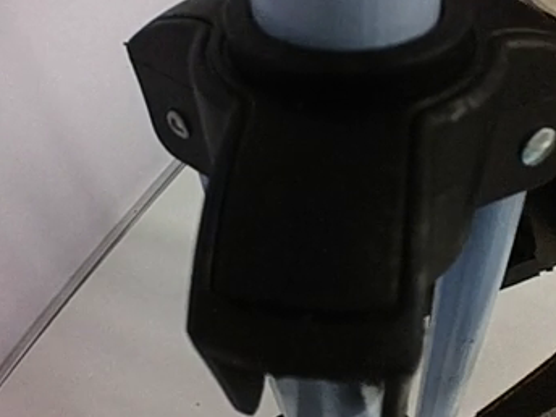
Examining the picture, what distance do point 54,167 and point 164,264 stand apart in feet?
0.419

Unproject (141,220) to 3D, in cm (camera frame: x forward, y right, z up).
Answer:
(52.4, -13.2, -1.3)

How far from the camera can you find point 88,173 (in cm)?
48.4

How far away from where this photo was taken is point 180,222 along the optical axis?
0.516 m

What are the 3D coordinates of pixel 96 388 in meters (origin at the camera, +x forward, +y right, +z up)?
(0.399, -0.142, -0.140)

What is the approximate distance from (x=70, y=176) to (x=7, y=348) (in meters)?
0.161

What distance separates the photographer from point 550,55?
59 millimetres

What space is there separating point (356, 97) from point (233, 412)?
1.172 ft

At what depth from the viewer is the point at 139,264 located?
0.485 metres

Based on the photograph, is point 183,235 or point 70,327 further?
point 183,235

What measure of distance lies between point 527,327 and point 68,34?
43.2cm

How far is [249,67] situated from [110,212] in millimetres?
493

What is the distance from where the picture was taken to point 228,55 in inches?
2.24

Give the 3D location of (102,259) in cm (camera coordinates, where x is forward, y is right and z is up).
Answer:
(50.1, -16.5, -4.9)

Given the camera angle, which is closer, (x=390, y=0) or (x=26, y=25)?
(x=390, y=0)

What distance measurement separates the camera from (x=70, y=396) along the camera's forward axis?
39.5 cm

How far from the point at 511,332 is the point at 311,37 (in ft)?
1.255

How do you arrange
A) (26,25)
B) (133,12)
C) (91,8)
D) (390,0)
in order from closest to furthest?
1. (390,0)
2. (26,25)
3. (91,8)
4. (133,12)

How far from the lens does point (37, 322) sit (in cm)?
45.4

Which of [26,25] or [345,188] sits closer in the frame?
[345,188]

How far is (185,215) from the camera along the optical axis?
1.711 ft

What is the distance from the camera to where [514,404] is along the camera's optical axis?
10.5 cm

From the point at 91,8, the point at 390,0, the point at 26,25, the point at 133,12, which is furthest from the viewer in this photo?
the point at 133,12
